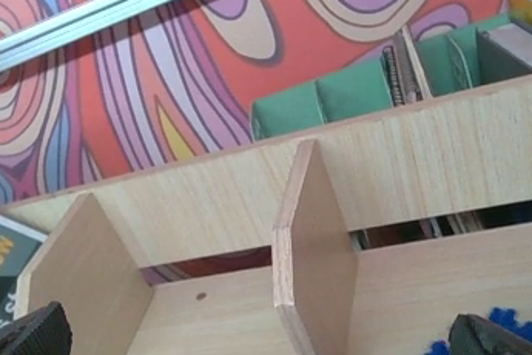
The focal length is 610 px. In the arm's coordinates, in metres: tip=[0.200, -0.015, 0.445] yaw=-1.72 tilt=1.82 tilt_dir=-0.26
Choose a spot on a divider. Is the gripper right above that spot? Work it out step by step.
Divider: pixel (313, 246)
Going straight down, the gripper lands: below the image
Error right in the image ≈ -0.009 m
Error up in the image ≈ 0.191 m
Image right, in the arm's axes = (cos(yaw), sin(yaw)) = (cos(-1.72), sin(-1.72)) = (-0.149, -0.989)
Image up, in the arm's axes = (-sin(yaw), cos(yaw)) = (0.989, -0.149)
Move = error right * image right + error up * image up = -0.009 * (-0.149, -0.989) + 0.191 * (0.989, -0.149) = (0.190, -0.020) m
New position = tip + move = (0.200, -0.015) + (0.190, -0.020) = (0.390, -0.035) m
Length of the move = sqrt(0.190^2 + (-0.020)^2) = 0.191 m
Lined up (within 0.02 m)? 0.191 >= 0.02, so no
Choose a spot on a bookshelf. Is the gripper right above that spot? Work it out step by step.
Bookshelf: pixel (303, 337)
Going straight down, the gripper lands: below the image
Error right in the image ≈ -0.025 m
Error up in the image ≈ 0.135 m
Image right, in the arm's axes = (cos(yaw), sin(yaw)) = (cos(-1.72), sin(-1.72)) = (-0.149, -0.989)
Image up, in the arm's axes = (-sin(yaw), cos(yaw)) = (0.989, -0.149)
Move = error right * image right + error up * image up = -0.025 * (-0.149, -0.989) + 0.135 * (0.989, -0.149) = (0.137, 0.005) m
New position = tip + move = (0.200, -0.015) + (0.137, 0.005) = (0.337, -0.010) m
Length of the move = sqrt(0.137^2 + 0.005^2) = 0.137 m
Lined up (within 0.02 m)? 0.137 >= 0.02, so no
